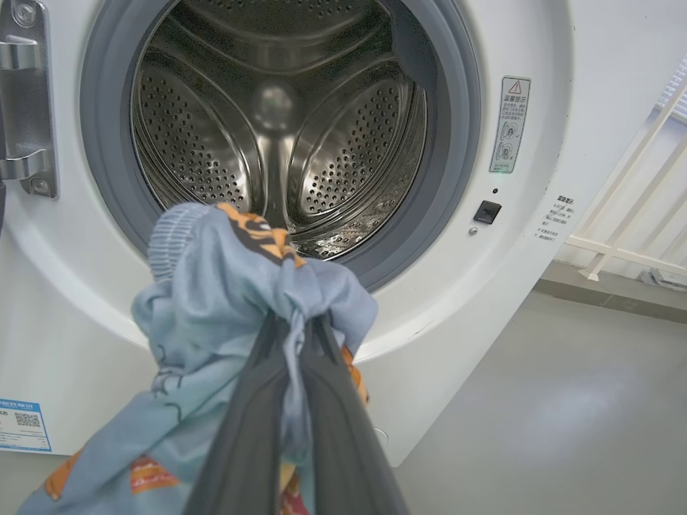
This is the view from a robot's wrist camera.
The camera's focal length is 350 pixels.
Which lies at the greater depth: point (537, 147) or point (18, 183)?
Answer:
Point (537, 147)
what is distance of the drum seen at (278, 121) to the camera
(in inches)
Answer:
About 22.1 inches
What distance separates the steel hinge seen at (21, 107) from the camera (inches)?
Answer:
About 8.3 inches
